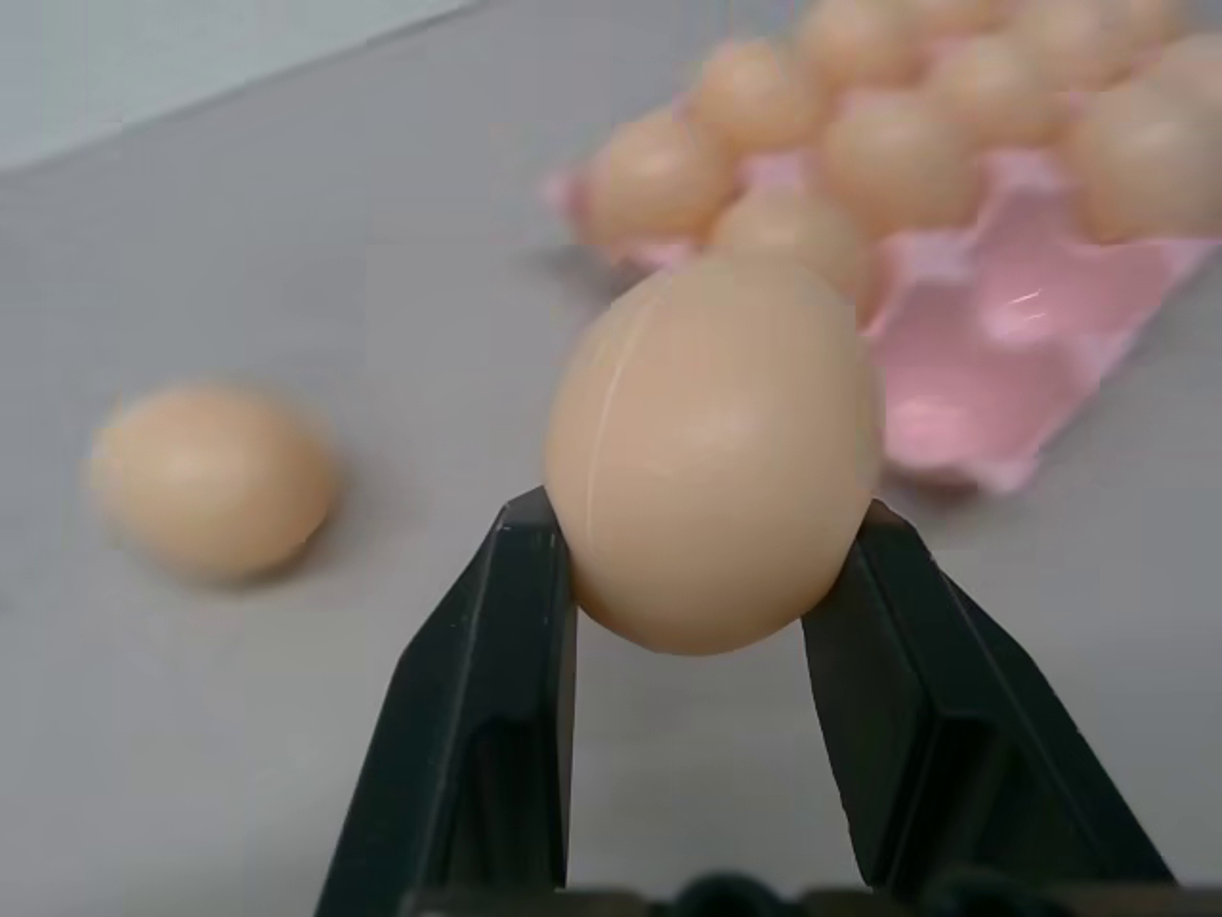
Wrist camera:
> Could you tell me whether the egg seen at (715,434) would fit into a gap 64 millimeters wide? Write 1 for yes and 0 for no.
1
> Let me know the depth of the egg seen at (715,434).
74 millimeters
